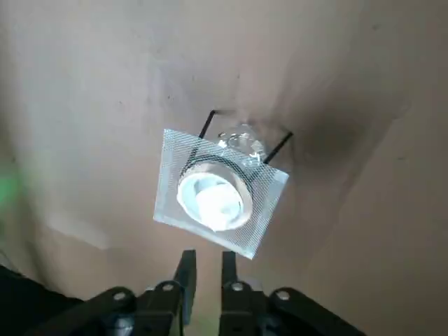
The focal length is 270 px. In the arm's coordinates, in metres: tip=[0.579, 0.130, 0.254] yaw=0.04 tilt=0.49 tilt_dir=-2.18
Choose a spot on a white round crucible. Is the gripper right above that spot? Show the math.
White round crucible: at (214, 197)
Where the gripper would land: (255, 168)
Offset right in the picture ≈ -0.041 m
Offset up in the picture ≈ -0.039 m
Picture right, in the arm's axes = (cos(yaw), sin(yaw)) = (cos(0.04), sin(0.04)) = (0.999, 0.040)
Picture up, in the arm's axes = (-sin(yaw), cos(yaw)) = (-0.040, 0.999)
Move = offset right × picture right + offset up × picture up = -0.041 × (0.999, 0.040) + (-0.039) × (-0.040, 0.999) = (-0.039, -0.041) m
New position = tip + move = (0.579, 0.130) + (-0.039, -0.041) = (0.540, 0.089) m
Length of the move = √((-0.039)² + (-0.041)²) = 0.057 m
Lined up (within 0.02 m)? 0.057 ≥ 0.02, so no
